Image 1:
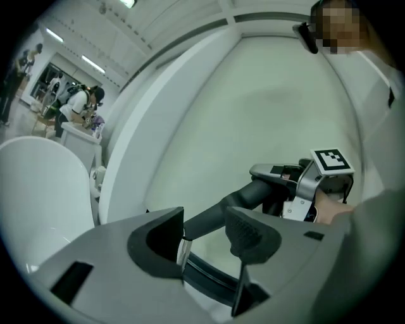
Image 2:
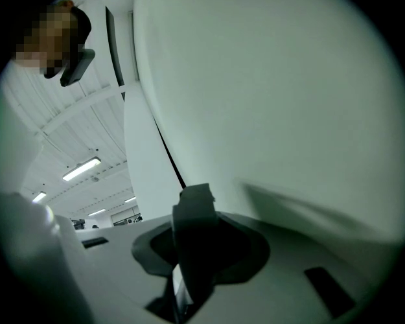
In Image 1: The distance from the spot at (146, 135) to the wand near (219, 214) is 372 mm.
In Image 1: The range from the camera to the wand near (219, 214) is 159 mm.
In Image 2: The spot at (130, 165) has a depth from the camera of 426 mm.
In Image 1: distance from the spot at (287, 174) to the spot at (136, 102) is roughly 1690 mm
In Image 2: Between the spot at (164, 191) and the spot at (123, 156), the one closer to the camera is the spot at (164, 191).
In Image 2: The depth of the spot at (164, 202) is 373 mm.
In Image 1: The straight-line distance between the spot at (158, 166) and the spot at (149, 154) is 74 mm.
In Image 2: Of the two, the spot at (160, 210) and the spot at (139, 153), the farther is the spot at (139, 153).
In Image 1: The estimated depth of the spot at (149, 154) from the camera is 373 mm.
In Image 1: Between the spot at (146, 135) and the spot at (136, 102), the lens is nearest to the spot at (146, 135).
